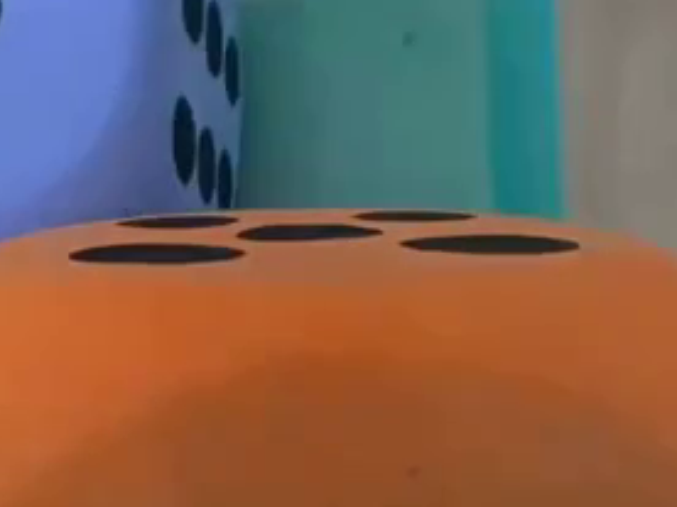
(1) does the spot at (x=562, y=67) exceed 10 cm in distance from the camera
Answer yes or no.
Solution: Yes
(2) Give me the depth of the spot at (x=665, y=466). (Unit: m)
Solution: 0.063 m
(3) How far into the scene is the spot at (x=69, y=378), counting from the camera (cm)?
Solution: 5.9 cm
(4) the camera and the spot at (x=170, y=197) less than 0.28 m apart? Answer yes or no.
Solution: Yes
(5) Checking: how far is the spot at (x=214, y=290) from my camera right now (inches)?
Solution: 2.5 in
